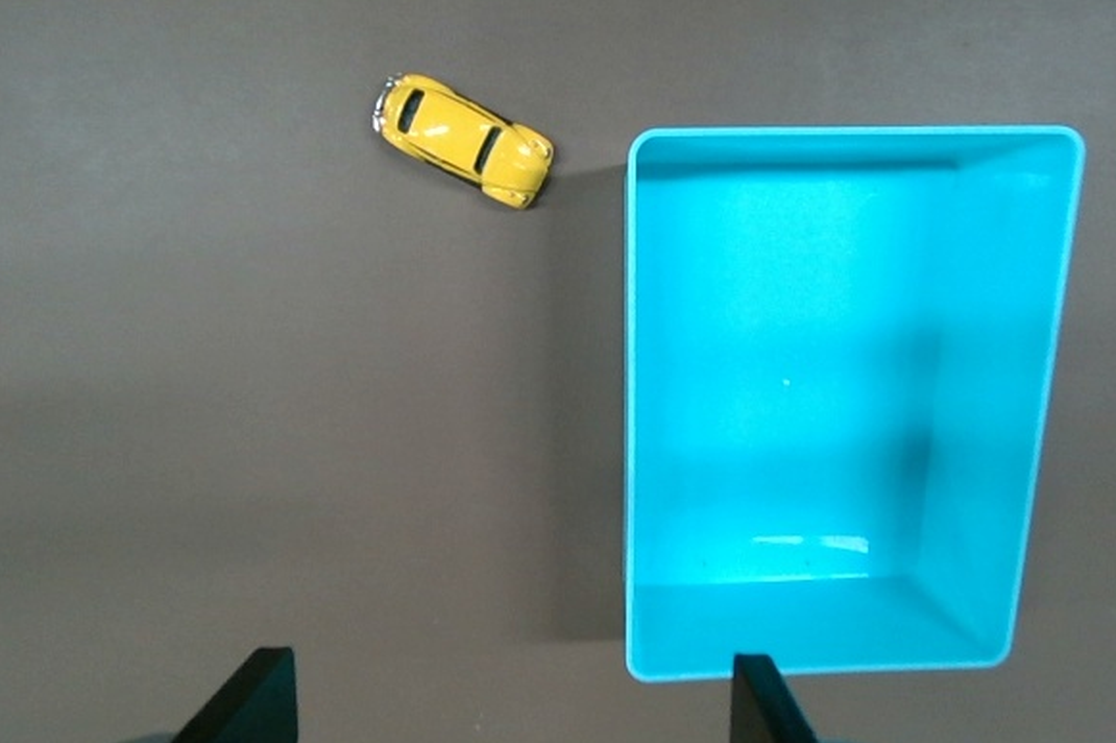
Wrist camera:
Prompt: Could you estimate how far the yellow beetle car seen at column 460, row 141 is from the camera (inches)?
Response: 17.4

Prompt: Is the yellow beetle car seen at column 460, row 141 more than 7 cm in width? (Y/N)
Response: N

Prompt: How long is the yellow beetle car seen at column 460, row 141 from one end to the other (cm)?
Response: 11.2

